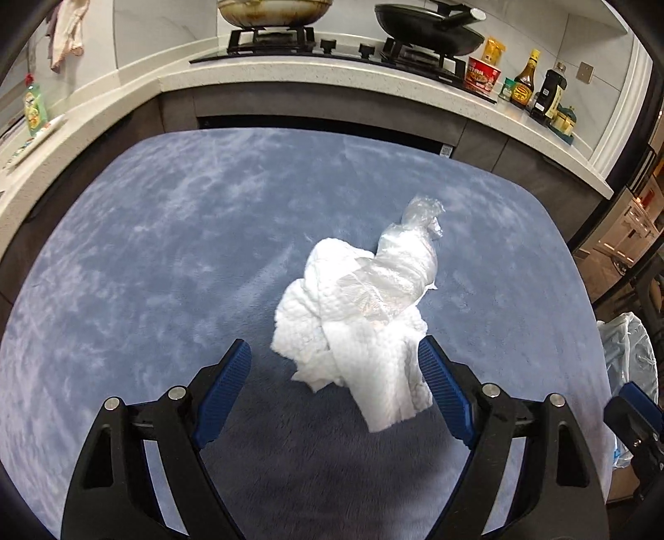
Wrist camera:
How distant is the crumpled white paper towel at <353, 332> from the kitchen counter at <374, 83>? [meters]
0.449 m

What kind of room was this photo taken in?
It was taken in a kitchen.

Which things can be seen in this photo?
In view are a crumpled white paper towel with clear plastic, a gas stove with two pans, several bottles and containers, a green bottle, a hanging cloth, a lined bin and black gripper fingers with blue pads.

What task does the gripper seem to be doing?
Picking up crumpled waste

